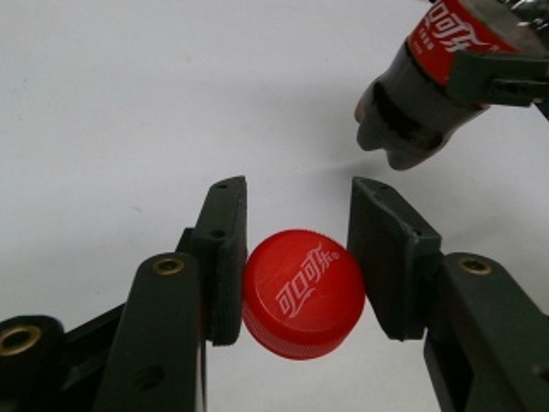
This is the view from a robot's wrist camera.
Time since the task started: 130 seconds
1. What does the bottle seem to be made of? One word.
Plastic
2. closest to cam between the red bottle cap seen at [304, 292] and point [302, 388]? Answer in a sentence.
Pretty sure it's the red bottle cap seen at [304, 292].
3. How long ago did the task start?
130 seconds ago
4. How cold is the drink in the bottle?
I can't tell the drink's temperature from a photo.
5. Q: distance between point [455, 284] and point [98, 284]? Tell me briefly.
Straight line: 17.1 centimeters.
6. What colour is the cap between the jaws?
The cap is red.
